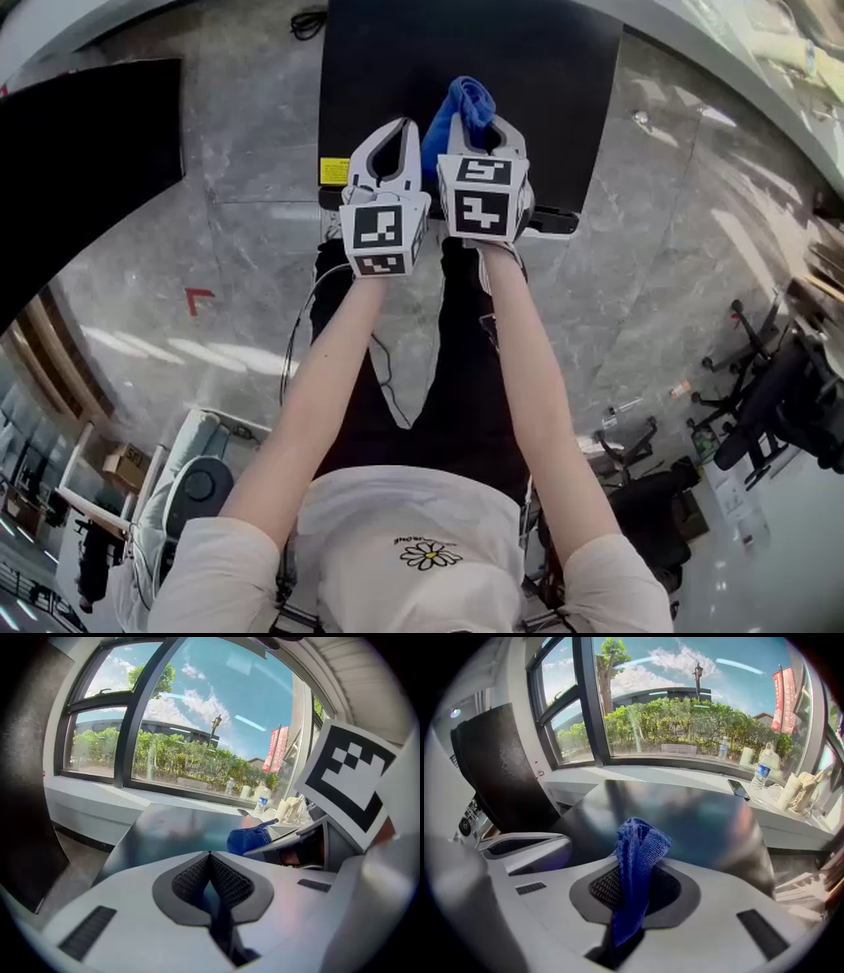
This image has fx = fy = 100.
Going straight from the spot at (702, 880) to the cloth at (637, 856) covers 5.2 cm.
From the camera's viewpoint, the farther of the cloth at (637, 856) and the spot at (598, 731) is the spot at (598, 731).
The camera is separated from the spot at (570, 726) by 68.5 cm.
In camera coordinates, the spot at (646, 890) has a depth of 7.4 cm.
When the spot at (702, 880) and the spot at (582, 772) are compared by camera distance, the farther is the spot at (582, 772).
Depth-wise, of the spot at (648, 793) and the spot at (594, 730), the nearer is the spot at (648, 793).
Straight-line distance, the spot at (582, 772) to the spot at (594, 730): 34.0 cm.
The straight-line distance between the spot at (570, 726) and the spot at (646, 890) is 122.8 cm.
